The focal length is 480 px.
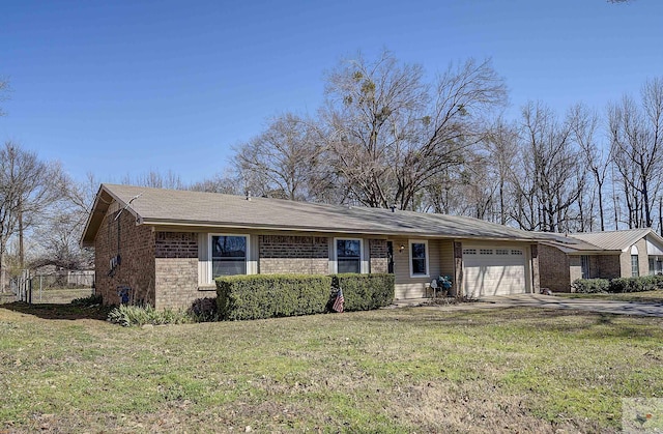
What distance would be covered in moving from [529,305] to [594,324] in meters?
5.18

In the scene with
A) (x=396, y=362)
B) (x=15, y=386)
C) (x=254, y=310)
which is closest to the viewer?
(x=15, y=386)

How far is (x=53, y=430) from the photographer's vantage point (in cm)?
430

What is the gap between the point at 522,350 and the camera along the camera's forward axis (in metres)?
7.74

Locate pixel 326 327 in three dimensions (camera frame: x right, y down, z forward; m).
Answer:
(-0.10, 2.41, 10.48)

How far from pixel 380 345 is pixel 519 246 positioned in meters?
15.2

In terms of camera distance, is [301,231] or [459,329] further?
[301,231]

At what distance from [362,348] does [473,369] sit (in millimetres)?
2051

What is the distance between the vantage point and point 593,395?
523 cm

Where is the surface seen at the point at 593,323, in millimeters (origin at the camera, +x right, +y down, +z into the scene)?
(5932, 2420, 10945)

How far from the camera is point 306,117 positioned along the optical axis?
30.5 metres

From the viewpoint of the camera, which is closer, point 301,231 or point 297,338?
point 297,338

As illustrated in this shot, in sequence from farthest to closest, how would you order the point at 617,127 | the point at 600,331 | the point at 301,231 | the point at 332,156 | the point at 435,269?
the point at 617,127
the point at 332,156
the point at 435,269
the point at 301,231
the point at 600,331

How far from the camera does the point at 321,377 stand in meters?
6.05

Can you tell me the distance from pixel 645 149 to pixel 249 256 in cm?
3433

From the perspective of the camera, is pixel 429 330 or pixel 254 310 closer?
pixel 429 330

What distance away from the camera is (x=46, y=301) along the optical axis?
66.4ft

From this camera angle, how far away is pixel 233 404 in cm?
501

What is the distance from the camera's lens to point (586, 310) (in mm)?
13984

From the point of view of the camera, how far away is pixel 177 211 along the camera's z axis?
1236cm

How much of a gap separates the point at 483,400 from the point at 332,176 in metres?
25.6

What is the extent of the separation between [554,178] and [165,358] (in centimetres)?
3712

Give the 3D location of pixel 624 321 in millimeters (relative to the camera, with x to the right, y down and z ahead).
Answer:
(6827, 2441, 11258)
